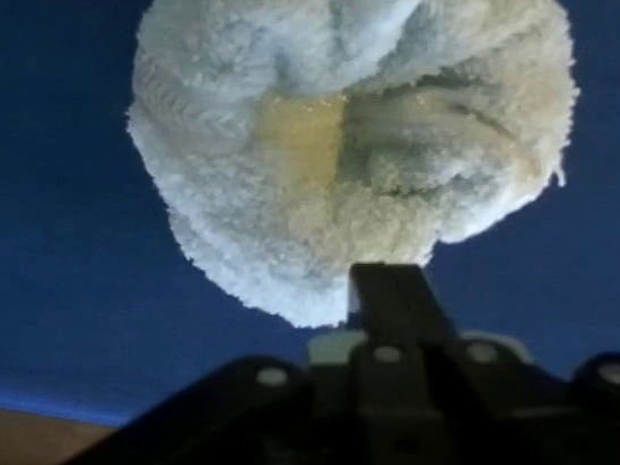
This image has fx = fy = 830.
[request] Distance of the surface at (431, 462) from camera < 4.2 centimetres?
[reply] No
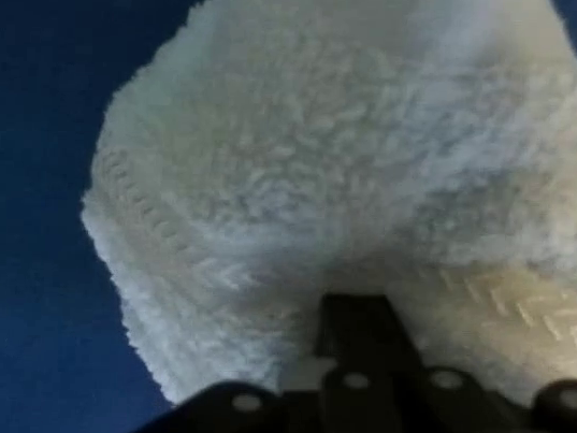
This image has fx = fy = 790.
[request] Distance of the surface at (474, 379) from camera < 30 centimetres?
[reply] Yes
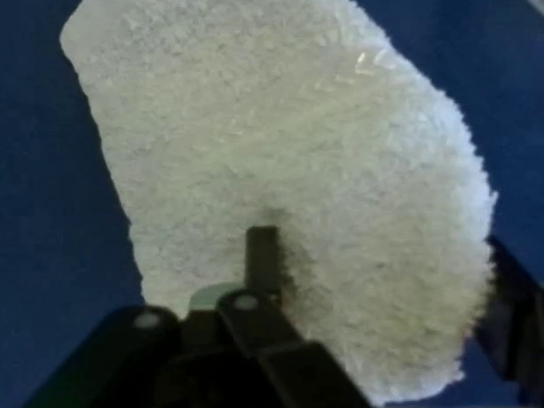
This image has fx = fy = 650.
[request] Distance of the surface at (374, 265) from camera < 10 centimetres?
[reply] No
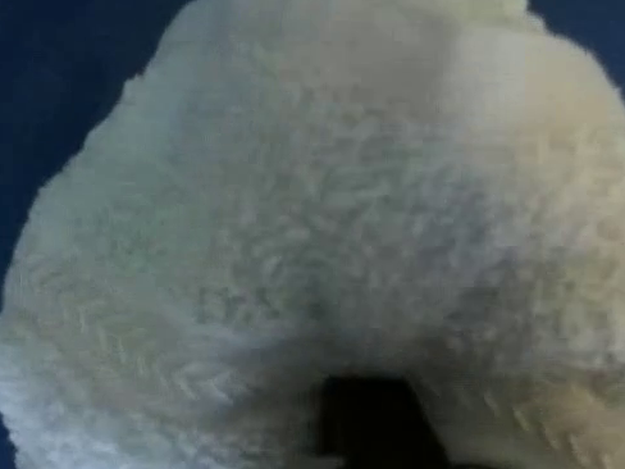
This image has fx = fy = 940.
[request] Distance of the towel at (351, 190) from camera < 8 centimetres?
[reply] No
